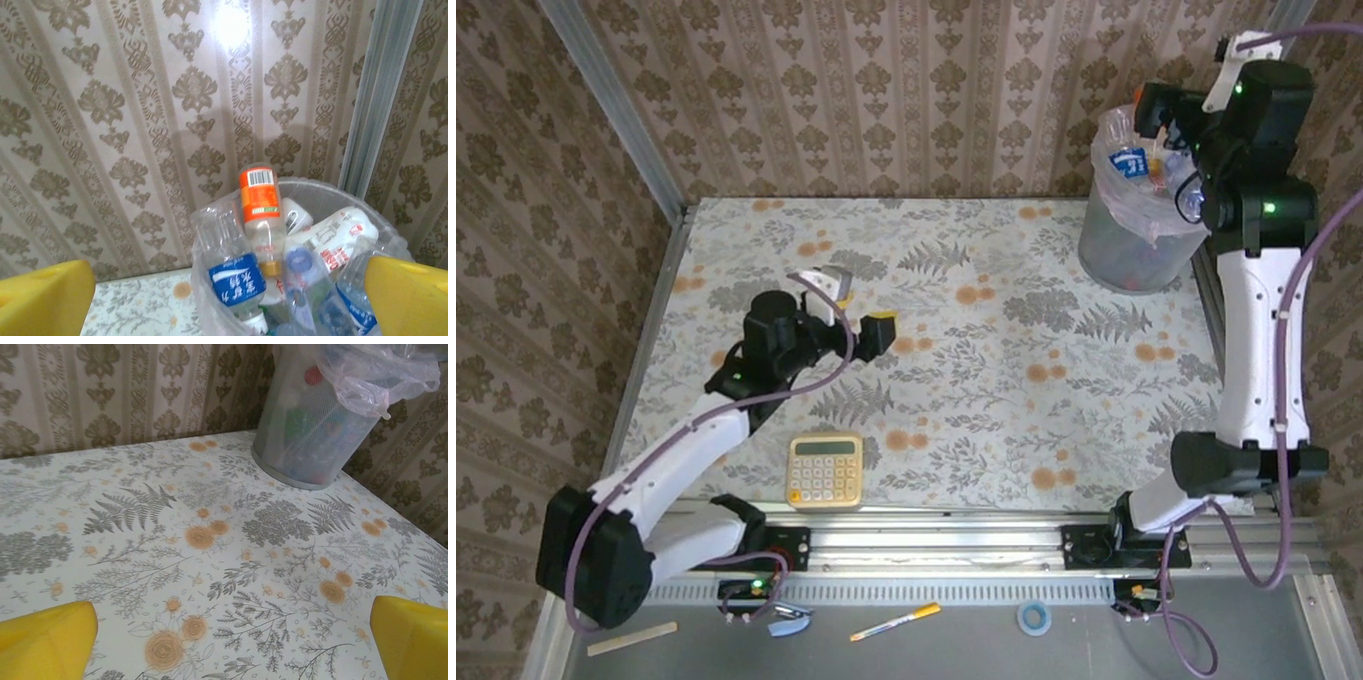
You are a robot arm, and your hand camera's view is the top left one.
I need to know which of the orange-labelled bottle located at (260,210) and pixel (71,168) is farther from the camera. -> Pixel (71,168).
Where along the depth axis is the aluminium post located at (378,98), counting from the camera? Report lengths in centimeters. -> 42.3cm.
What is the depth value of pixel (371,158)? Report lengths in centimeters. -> 48.9cm.
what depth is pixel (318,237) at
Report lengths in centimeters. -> 38.2cm.
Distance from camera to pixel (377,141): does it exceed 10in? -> Yes.
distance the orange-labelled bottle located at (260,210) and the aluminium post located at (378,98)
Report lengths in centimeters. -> 25.8cm.
